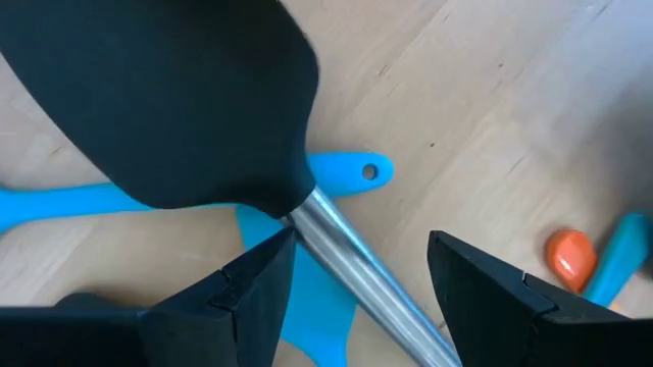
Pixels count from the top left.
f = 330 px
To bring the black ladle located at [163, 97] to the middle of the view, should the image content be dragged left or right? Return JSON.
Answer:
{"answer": "right"}
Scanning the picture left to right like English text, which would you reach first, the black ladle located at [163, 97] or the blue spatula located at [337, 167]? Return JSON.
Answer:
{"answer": "the black ladle"}
